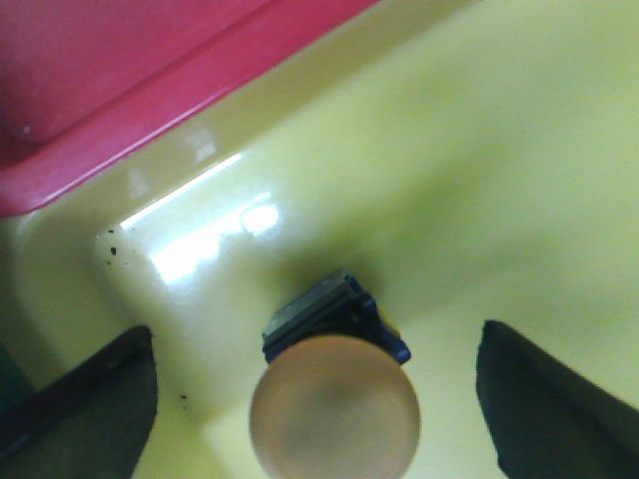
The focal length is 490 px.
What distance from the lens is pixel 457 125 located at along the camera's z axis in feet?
0.587

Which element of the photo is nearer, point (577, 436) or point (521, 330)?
point (577, 436)

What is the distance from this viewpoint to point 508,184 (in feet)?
0.595

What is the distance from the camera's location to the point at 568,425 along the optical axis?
0.080m

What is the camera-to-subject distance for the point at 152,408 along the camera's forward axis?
0.111 m

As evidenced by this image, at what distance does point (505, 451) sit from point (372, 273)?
3.45 inches

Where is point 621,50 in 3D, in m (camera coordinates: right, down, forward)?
(0.109, -0.064, 0.178)

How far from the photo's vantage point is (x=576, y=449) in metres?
0.078

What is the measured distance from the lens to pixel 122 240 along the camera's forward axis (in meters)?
0.180

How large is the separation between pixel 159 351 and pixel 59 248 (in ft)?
0.171

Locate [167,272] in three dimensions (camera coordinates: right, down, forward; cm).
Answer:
(-5.5, 1.7, 18.2)

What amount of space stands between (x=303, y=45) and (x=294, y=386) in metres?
0.095

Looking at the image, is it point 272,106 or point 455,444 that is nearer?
point 272,106

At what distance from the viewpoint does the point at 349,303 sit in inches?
6.08

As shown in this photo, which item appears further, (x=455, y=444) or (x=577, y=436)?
(x=455, y=444)

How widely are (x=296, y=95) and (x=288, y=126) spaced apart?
0.013 m

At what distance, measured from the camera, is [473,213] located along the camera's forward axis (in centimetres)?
18.2

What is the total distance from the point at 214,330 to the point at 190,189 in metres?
0.054

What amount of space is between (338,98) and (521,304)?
103 millimetres

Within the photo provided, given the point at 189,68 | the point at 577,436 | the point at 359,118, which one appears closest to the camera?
the point at 577,436

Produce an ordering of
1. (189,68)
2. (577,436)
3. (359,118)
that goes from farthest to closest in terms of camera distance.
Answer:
(359,118) > (189,68) > (577,436)

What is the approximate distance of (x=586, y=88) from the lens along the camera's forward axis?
0.179 metres

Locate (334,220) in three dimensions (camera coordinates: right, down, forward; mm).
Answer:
(7, -3, 181)
